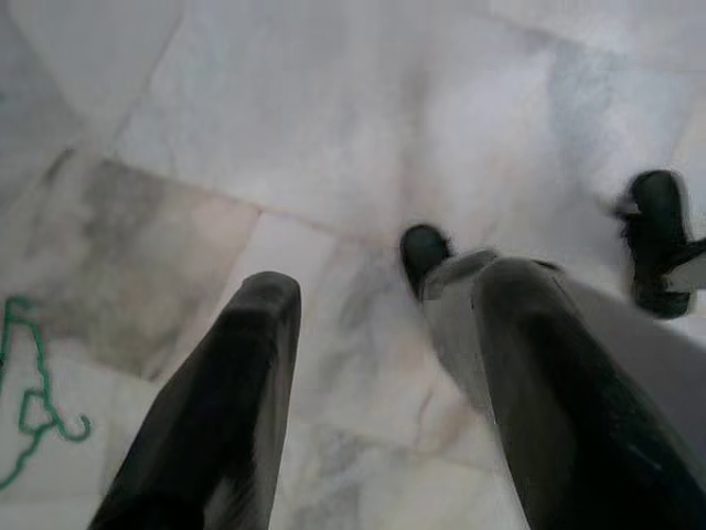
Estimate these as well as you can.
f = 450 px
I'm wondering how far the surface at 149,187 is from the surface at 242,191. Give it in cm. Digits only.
13.0
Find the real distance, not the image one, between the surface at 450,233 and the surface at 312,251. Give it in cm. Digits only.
18.9
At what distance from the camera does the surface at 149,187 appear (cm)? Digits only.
61.7
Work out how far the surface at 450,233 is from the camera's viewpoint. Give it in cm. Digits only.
60.9
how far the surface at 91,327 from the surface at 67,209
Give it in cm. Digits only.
17.3
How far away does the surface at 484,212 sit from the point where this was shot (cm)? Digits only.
60.3
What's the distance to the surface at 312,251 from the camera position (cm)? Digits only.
62.1
